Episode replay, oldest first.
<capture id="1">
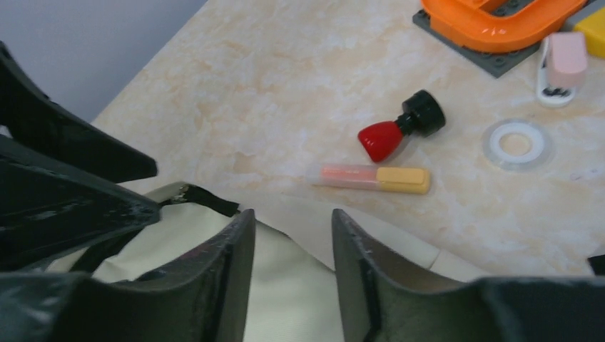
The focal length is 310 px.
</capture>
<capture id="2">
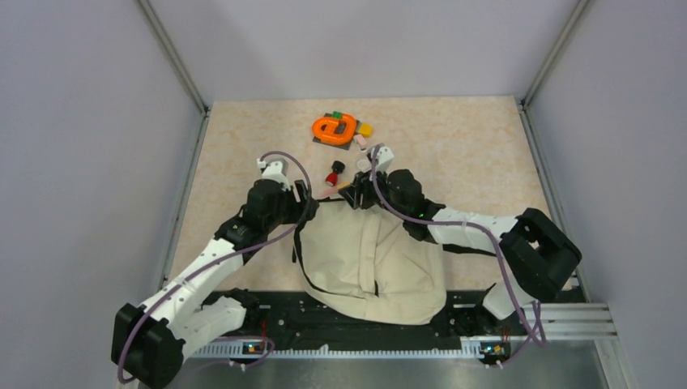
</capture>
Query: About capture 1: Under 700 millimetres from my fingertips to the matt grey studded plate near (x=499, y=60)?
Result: yes
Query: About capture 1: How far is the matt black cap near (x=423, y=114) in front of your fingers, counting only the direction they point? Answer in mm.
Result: 138 millimetres
